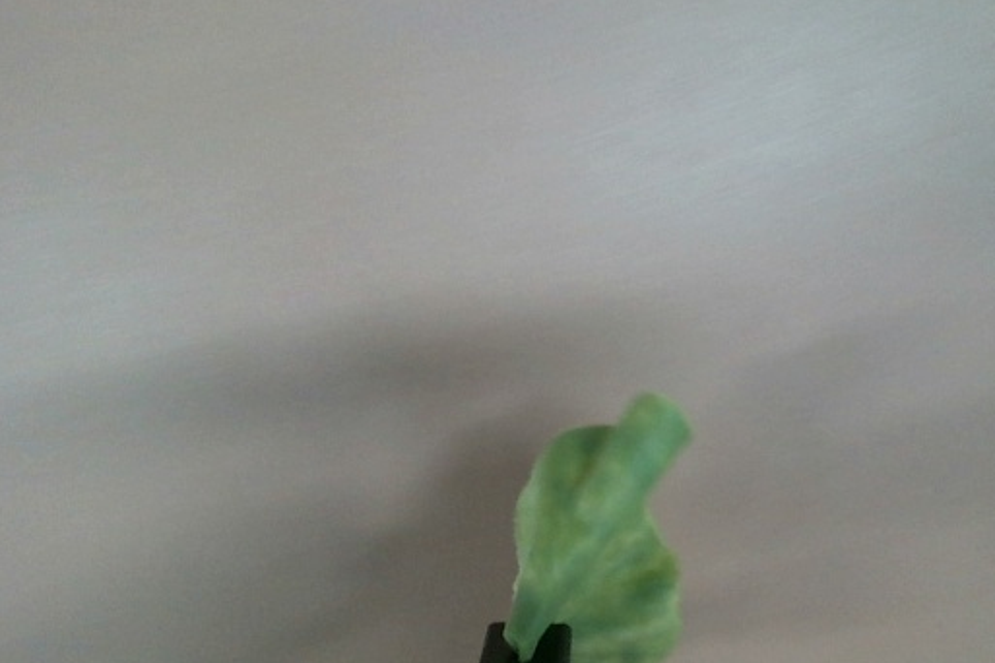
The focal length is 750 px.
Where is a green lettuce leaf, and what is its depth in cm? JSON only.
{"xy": [598, 572], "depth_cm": 16.3}
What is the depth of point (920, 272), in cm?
23.4
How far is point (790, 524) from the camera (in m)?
0.25
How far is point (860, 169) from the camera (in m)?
0.23
